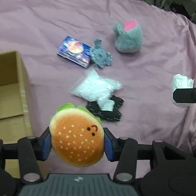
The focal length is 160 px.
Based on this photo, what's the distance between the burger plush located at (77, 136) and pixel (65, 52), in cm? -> 24.8 cm
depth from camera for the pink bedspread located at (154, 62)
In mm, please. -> 392 mm
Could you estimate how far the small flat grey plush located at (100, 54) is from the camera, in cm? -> 34.0 cm
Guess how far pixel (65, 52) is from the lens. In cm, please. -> 32.5 cm
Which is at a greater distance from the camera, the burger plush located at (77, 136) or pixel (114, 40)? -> Pixel (114, 40)
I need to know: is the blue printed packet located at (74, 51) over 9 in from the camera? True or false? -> True
